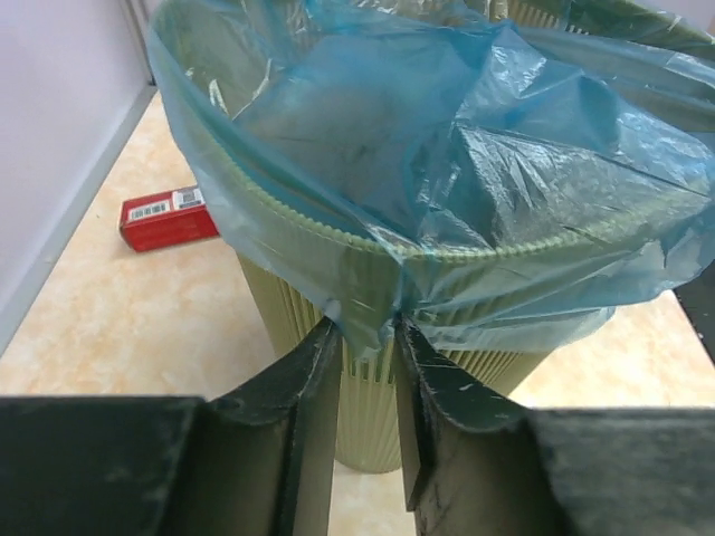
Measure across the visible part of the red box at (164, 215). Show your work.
Physical size ≈ 6.0 cm
Edges: (160, 193), (171, 245)
Apparent size = √((171 - 160)² + (245 - 193)²) = 53 px
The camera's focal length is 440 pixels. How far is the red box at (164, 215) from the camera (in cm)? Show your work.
Depth = focal length · physical size / apparent size = 440 · 6.0 / 53 = 49.8 cm
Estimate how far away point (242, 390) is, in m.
0.08
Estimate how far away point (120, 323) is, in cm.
44.2
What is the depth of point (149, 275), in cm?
48.1
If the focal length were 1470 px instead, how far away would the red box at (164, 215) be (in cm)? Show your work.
Depth = focal length · physical size / apparent size = 1470 · 6.0 / 53 = 166.4 cm
